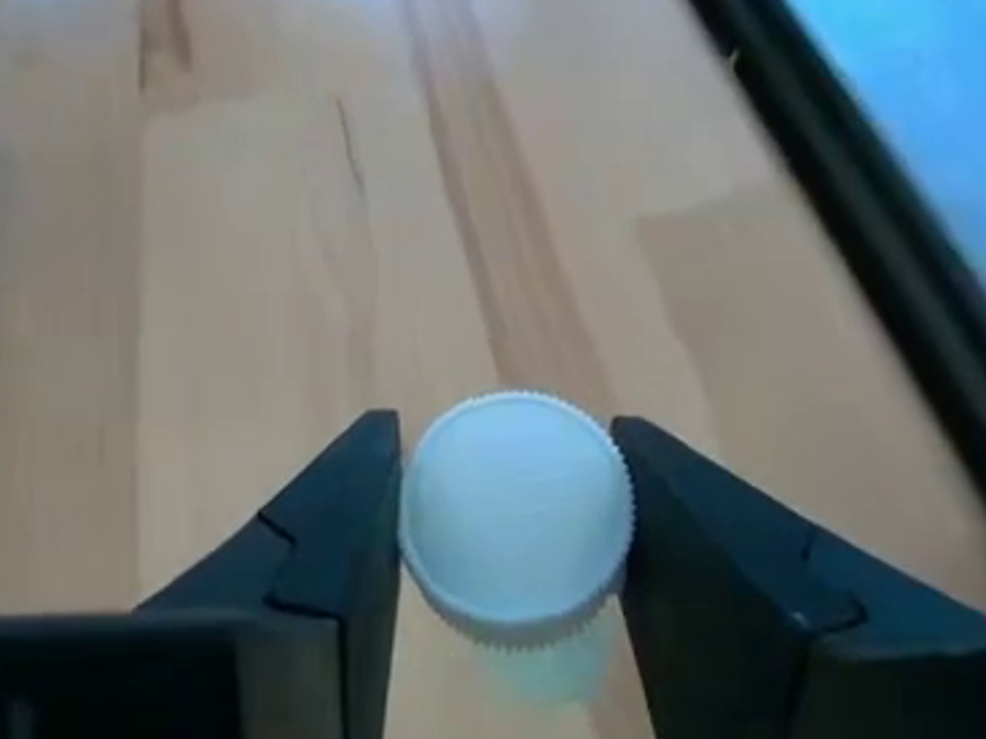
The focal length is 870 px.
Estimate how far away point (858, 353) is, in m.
0.214
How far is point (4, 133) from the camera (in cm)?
29.9
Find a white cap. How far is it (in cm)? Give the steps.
Position in the image: (517, 490)
Edge pixels: (517, 393), (517, 646)
Apparent size = 646 - 393 = 253 px
True size ≈ 2.7 cm
Depth = focal length * true size / apparent size = 870 * 2.7 / 253 = 9.3 cm
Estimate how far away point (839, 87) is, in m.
0.256
